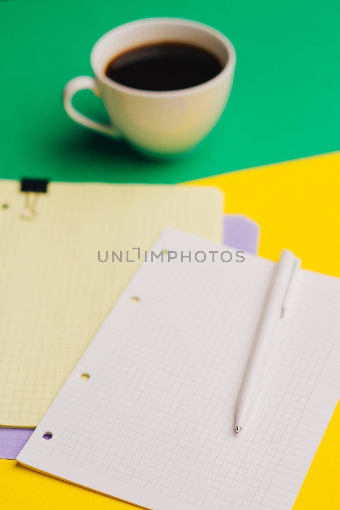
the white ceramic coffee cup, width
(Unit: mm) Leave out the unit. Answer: 88
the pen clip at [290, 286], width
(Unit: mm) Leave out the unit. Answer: 5
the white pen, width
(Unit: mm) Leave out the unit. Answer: 10
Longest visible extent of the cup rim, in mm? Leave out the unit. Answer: 92
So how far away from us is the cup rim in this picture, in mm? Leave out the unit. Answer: 473
